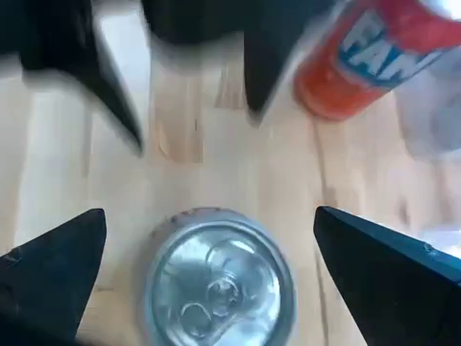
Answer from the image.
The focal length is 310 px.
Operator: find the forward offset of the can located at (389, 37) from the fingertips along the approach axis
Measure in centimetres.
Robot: ~9.6 centimetres
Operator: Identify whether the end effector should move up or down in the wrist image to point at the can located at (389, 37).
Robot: Up
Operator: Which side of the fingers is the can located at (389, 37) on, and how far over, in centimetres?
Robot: 10.4 centimetres to the right
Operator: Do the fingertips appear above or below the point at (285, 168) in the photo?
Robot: Below
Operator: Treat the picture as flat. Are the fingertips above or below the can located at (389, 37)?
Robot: Below
